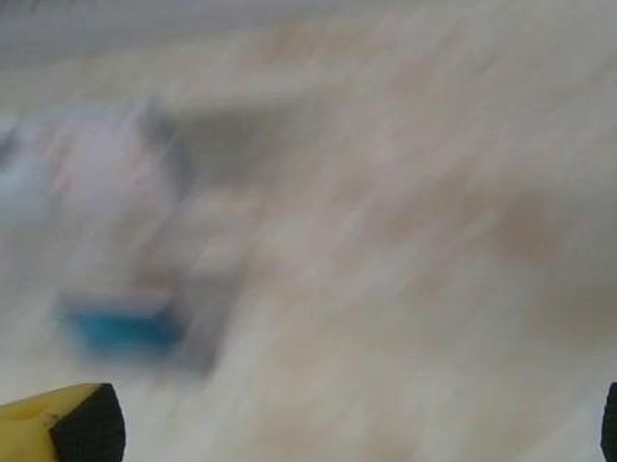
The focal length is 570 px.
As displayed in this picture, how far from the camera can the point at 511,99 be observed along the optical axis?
352 mm

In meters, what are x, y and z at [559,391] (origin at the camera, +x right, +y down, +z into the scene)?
(0.115, 0.074, 0.252)

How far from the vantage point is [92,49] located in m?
0.627

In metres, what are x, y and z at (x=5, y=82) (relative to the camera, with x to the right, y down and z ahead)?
(-0.346, -0.171, 0.666)

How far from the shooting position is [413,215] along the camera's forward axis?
1.105 ft

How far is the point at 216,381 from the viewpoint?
33.2 cm

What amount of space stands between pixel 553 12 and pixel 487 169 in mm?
144

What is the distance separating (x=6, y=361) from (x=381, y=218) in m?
0.279

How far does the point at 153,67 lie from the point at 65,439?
1.698 feet

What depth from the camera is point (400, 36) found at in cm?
43.1

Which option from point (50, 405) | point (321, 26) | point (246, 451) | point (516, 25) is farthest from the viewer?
point (321, 26)

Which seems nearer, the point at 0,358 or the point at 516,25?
the point at 516,25

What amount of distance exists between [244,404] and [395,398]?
0.086m

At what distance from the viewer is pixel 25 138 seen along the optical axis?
0.336m

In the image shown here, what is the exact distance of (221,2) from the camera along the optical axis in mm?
542

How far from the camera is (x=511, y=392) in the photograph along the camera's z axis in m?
0.261

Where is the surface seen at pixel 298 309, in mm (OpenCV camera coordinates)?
(-5, 46, 335)

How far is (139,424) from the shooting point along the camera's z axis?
0.338 m

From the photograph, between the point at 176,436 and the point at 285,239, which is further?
the point at 285,239

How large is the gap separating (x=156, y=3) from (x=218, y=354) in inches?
15.38

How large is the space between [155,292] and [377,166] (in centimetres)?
17.0

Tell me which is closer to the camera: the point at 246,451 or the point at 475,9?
the point at 246,451

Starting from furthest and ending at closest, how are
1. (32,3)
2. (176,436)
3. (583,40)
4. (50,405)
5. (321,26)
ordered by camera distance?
(32,3) > (321,26) > (583,40) > (176,436) > (50,405)
